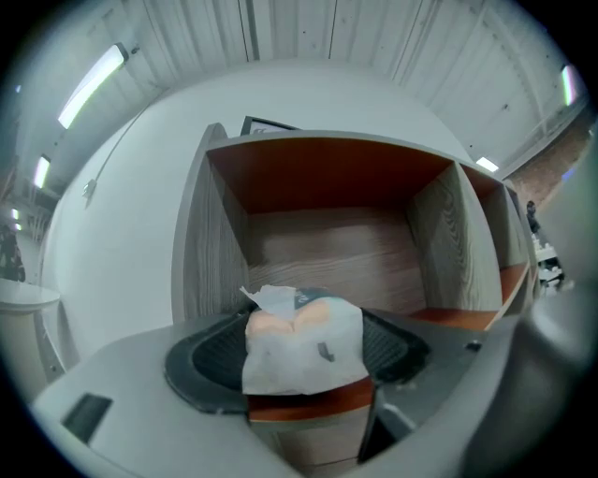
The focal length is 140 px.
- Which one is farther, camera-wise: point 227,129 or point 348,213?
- point 227,129
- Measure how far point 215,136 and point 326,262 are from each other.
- 21.3 centimeters
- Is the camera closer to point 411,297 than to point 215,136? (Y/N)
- N
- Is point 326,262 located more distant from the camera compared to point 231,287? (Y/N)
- Y
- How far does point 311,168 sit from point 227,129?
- 36.0 centimeters
